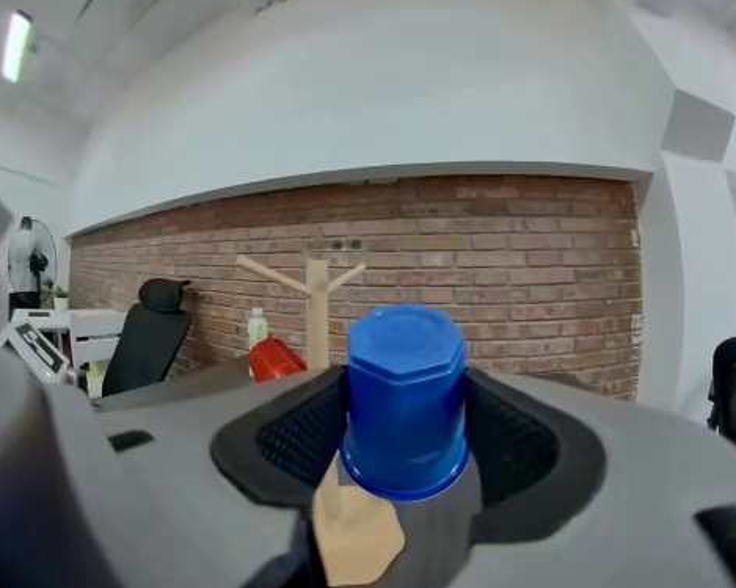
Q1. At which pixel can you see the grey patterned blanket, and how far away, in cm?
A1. I don't see a grey patterned blanket.

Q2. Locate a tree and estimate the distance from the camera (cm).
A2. 314,298, 23 centimetres

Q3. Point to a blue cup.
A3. 404,400

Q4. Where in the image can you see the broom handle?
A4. No broom handle in view, so I can't say.

